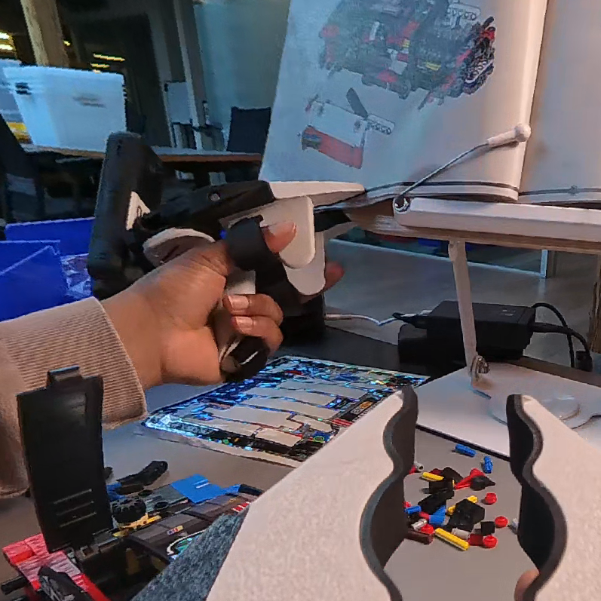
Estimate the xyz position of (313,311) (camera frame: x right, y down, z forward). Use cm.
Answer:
(2.1, 2.1, 72.9)

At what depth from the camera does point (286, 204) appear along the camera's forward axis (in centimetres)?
46.2

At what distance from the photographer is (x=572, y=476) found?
0.299 ft

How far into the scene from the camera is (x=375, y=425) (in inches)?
4.57

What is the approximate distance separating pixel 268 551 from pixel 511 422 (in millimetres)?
66

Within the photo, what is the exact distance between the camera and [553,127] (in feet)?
1.278

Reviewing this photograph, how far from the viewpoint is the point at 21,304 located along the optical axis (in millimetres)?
611

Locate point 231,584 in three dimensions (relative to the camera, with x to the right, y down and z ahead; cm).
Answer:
(-0.9, 3.9, 8.1)

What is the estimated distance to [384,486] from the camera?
0.316 ft

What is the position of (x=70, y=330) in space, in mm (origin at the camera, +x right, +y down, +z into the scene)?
(-121, 26, 394)

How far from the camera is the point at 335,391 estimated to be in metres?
0.542

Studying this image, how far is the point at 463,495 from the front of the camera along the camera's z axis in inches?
14.25

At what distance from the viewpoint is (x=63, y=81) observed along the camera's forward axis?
4588 millimetres
